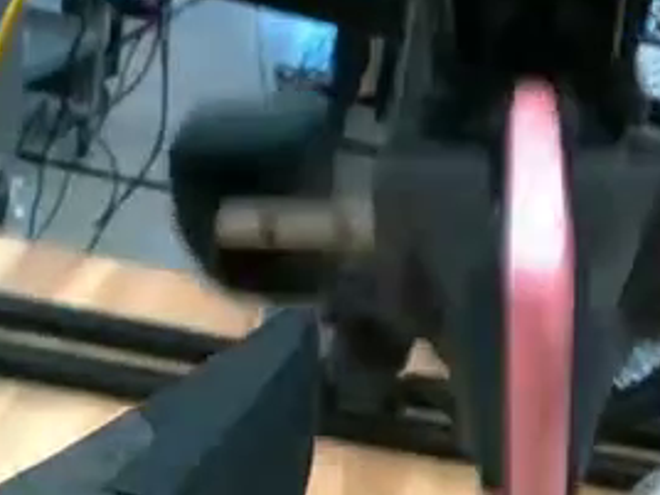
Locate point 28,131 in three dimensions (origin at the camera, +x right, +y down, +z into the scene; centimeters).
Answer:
(-102.2, -40.1, 284.8)

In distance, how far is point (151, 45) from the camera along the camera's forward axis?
3786mm

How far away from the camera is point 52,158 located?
2.779 m

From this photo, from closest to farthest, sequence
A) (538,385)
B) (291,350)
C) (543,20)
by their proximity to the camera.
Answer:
(291,350) < (538,385) < (543,20)

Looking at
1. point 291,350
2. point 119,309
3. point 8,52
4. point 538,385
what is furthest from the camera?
point 8,52

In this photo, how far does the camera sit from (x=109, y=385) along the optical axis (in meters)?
0.562

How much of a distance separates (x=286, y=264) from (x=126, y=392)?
0.376 m

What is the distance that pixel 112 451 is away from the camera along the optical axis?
0.226 feet

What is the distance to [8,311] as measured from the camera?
0.606m

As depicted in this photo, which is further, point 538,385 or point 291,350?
point 538,385

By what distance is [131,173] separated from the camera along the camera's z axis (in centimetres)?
280.3

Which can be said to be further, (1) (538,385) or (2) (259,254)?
(2) (259,254)

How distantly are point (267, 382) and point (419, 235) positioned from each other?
4.19 inches

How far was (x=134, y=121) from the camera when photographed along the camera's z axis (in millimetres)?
3138

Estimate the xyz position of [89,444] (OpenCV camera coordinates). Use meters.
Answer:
(-0.020, 0.016, 0.070)

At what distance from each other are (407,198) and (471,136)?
0.028 meters

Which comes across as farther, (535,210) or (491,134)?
(491,134)

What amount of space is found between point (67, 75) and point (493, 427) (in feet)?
9.421

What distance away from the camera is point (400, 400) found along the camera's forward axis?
580mm

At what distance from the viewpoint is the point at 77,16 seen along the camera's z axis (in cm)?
286.6

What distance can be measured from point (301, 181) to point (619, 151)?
0.080 meters

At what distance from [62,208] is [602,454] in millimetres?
2201

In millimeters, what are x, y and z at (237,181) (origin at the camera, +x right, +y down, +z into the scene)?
(-22, -17, 204)
